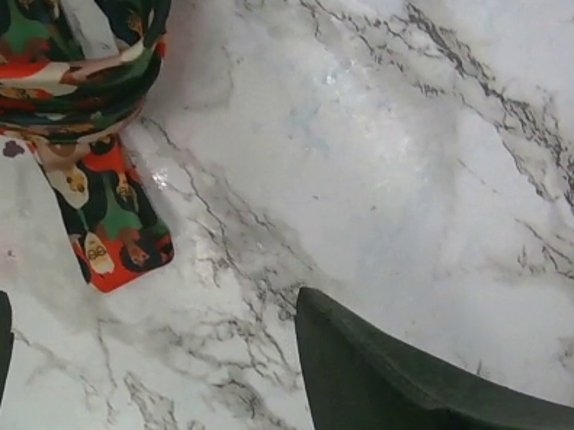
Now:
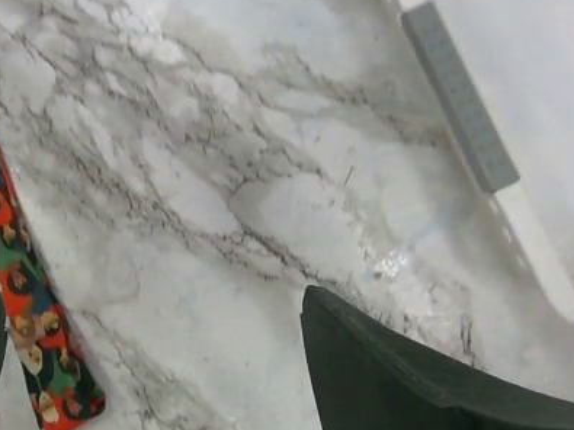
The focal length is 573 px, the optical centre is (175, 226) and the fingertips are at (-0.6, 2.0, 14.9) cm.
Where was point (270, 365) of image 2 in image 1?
[405, 211]
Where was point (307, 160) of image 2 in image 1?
out of view
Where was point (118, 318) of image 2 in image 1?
[195, 133]
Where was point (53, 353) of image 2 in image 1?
[105, 181]
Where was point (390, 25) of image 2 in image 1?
out of view
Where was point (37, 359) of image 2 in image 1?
[80, 187]
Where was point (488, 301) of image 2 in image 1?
out of view
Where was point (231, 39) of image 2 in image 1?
out of view
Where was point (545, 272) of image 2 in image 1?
out of view
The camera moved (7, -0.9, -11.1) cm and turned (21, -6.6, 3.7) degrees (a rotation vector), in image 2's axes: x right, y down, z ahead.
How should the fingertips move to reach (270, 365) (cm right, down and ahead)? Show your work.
Same point in image 1: (405, 211)
Lens distortion: small
Corrected for the turn = (405, 211) rotated by (-21, 6.6, -3.7) degrees = (508, 415)
Parallax in x = 508 - 270 = 238 px
Pixels from centre = 508 - 175 = 333 px
Depth = (focal length * move right - pixels from centre * move ahead) / parallax = (573 * 7 - 333 * (-11.1)) / 238 = (4011 - (-3696.3)) / 238 = 7707.3 / 238 = 32.4 cm
Right of the camera = (x - centre x) * depth / focal length = (270 - 175) * 32.4 / 573 = 5.4 cm
Down from the camera = (y - centre y) * depth / focal length = (365 - 226) * 32.4 / 573 = 7.9 cm
From the fingertips = (right, down, depth) - fingertips = (5.4, 7.9, 32.4) - (-0.6, 2.0, 14.9) = (6.0, 5.9, 17.5) cm
Between the fingers? no
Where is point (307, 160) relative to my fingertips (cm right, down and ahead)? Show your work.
Same point in image 1: out of view, so can't triangulate
Depth by eye ~ 31.7 cm
Right of the camera = (x - centre x) * depth / focal length = (307 - 175) * 31.7 / 573 = 7.3 cm
Down from the camera = (y - centre y) * depth / focal length = (160 - 226) * 31.7 / 573 = -3.7 cm
From the fingertips = (right, down, depth) - fingertips = (7.3, -3.7, 31.7) - (-0.6, 2.0, 14.9) = (7.9, -5.7, 16.8) cm
Between the fingers? no
